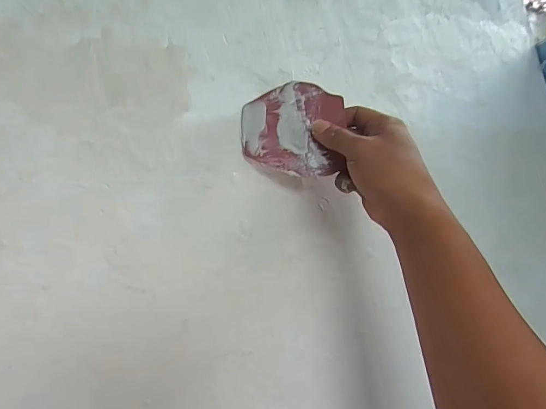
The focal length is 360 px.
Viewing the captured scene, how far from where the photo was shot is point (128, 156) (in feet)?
0.99

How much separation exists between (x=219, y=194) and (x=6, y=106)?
0.581ft

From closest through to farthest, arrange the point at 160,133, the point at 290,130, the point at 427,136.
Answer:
1. the point at 160,133
2. the point at 290,130
3. the point at 427,136

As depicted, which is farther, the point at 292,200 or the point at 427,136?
the point at 427,136

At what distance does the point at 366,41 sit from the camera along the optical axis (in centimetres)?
47.0

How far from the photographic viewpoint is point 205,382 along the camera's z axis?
298 millimetres

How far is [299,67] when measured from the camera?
0.41 meters

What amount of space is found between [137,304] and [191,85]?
20.4 centimetres

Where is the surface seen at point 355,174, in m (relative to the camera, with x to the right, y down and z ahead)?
(0.071, -0.026, 0.317)

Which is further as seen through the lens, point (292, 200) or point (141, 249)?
point (292, 200)

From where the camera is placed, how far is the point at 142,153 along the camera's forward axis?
0.31 m

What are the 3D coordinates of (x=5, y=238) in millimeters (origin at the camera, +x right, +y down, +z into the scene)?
(-188, 24, 249)

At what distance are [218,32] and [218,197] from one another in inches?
6.79

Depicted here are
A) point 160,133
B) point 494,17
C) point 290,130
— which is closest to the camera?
point 160,133

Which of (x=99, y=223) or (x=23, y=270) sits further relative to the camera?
(x=99, y=223)

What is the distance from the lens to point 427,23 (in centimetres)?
53.6

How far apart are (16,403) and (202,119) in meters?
0.26

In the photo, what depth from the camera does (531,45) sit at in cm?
65.1

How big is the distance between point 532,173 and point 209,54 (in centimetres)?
55.3

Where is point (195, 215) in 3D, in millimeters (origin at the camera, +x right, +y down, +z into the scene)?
(-68, 9, 319)

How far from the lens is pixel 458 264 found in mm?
272

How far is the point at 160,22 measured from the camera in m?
0.34
